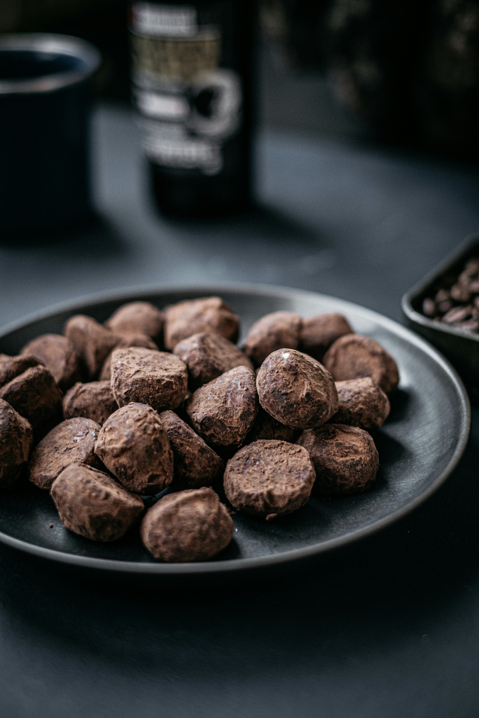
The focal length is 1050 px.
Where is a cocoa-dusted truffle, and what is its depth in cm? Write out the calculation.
Location: (136, 449)
Edge pixels: (119, 408), (155, 493)
Size in pixels = √((155 - 119)² + (493 - 408)²) = 92 px
True size ≈ 2.8 cm
Distance = focal length × true size / size in pixels = 1050 × 2.8 / 92 = 32.0 cm
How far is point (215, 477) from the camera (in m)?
0.334
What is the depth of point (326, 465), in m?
0.329
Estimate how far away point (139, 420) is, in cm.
32.0
